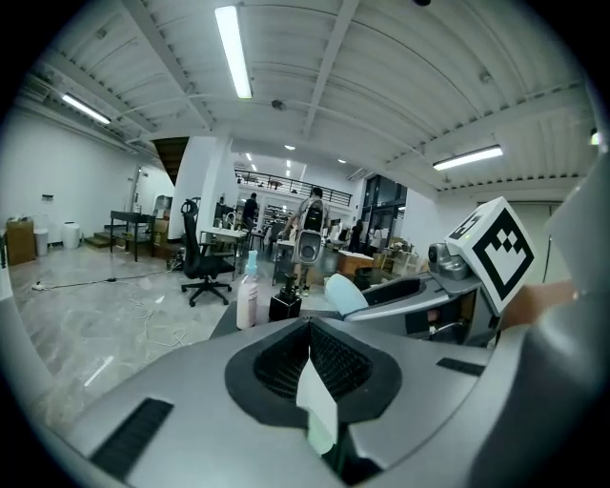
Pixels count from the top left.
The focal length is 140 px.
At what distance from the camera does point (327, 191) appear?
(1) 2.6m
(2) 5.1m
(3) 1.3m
2
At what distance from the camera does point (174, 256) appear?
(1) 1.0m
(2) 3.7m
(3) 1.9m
3
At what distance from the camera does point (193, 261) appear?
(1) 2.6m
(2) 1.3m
2
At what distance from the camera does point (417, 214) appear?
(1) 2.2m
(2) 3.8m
2
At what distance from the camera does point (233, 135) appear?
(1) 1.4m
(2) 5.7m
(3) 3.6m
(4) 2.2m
4
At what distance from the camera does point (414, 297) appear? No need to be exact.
0.1m.
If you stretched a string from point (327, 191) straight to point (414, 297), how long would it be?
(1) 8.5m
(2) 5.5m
2
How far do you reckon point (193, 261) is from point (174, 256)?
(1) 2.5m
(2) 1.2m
2
